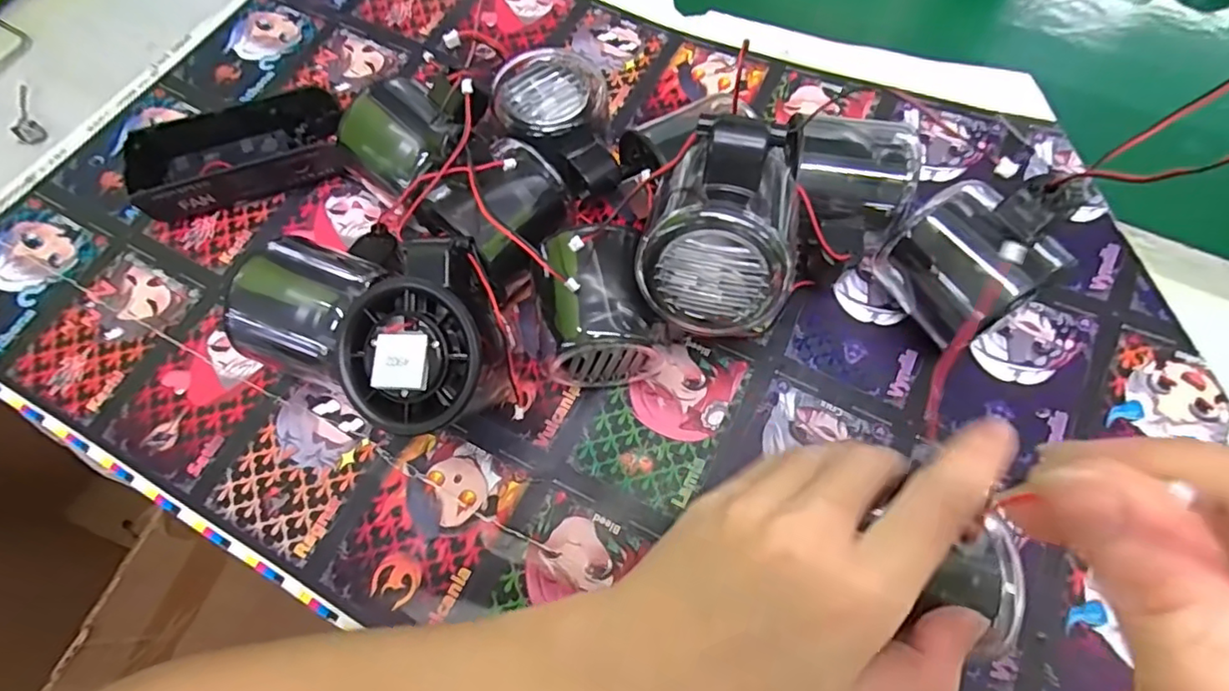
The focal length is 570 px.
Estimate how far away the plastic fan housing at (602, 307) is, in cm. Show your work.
Opposite edges: (601, 225), (601, 388)
Actual size ≈ 7.1 cm
Size in the image = 388 - 225 = 163 px
Depth = focal length × actual size / size in the image = 570 × 7.1 / 163 = 24.8 cm
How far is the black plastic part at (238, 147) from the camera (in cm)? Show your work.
Opposite edges: (123, 181), (339, 122)
Actual size ≈ 12.0 cm
Size in the image = √((339 - 123)² + (181 - 122)²) = 224 px
Depth = focal length × actual size / size in the image = 570 × 12.0 / 224 = 30.5 cm
